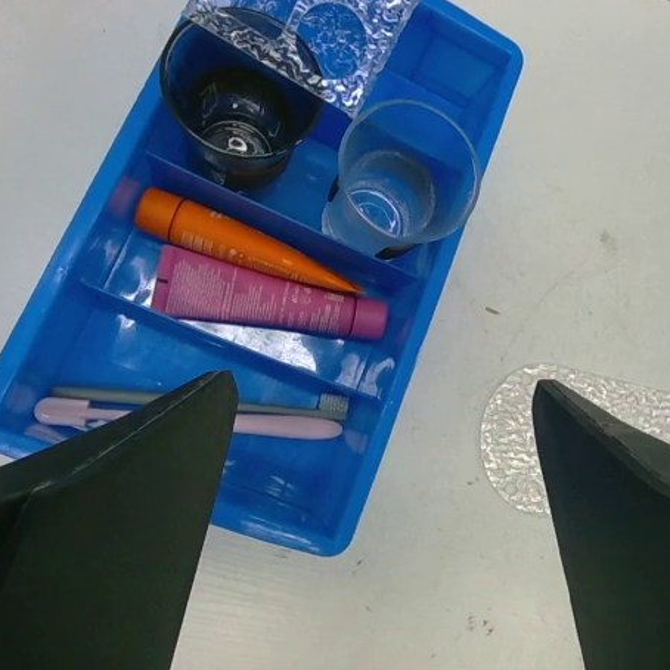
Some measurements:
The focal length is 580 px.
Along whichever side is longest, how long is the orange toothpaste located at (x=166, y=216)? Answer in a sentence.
The estimate for the length of the orange toothpaste located at (x=166, y=216) is 141mm.
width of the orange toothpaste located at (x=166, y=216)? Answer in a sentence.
Measured across, the orange toothpaste located at (x=166, y=216) comes to 24mm.
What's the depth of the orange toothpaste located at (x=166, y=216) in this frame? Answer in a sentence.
From the viewpoint of this photo, the orange toothpaste located at (x=166, y=216) is 351mm away.
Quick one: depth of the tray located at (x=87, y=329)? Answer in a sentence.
The tray located at (x=87, y=329) is at a depth of 359mm.
